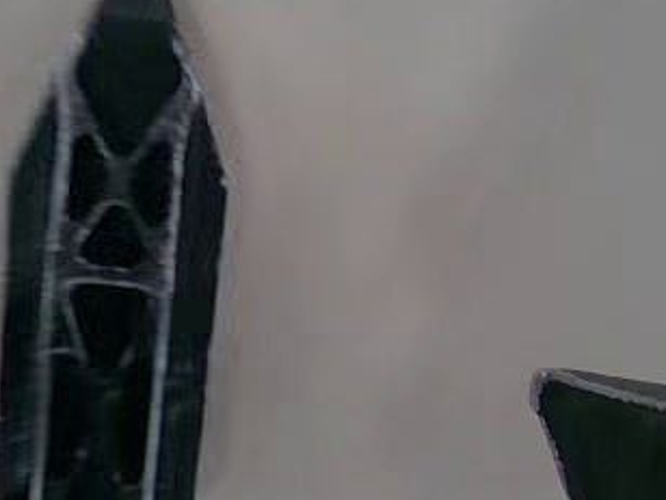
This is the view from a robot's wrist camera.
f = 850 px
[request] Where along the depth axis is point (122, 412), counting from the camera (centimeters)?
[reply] about 11.6 cm
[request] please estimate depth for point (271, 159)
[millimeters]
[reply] about 120 mm
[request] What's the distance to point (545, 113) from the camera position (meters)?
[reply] about 0.122 m
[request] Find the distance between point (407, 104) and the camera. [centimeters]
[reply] about 12.0 cm
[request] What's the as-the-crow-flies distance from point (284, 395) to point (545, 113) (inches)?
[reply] about 2.1 in
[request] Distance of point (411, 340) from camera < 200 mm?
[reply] yep
